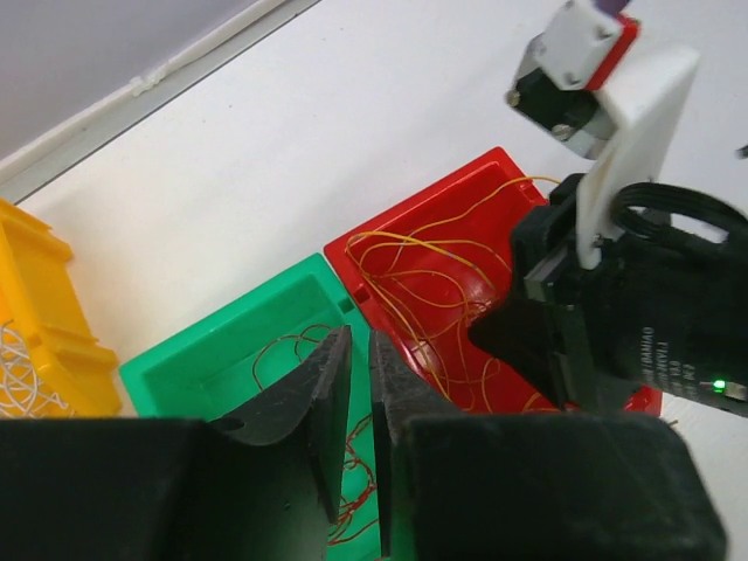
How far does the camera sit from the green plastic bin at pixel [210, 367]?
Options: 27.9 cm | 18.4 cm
27.9 cm

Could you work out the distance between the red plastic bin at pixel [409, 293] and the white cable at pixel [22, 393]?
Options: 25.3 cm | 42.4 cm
25.3 cm

